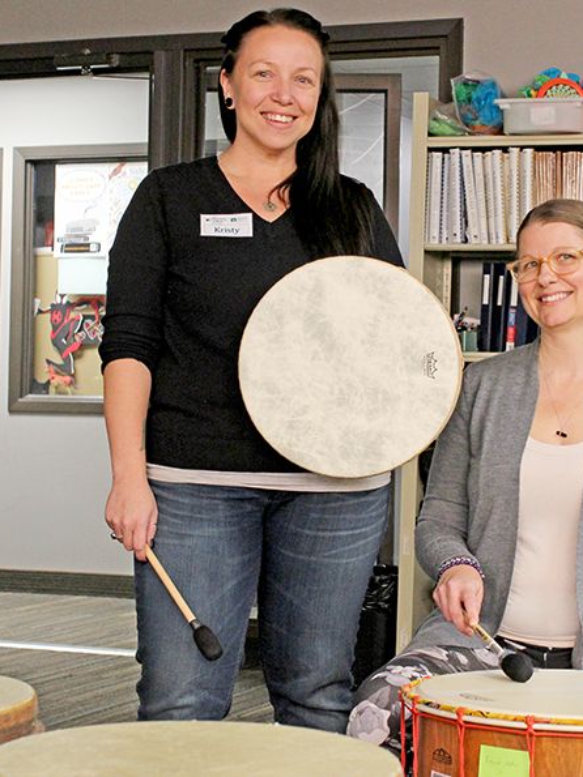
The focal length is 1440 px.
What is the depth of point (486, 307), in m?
4.355
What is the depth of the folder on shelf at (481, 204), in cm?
429.3
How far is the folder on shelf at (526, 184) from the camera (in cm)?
423.8
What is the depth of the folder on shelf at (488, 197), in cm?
427.7
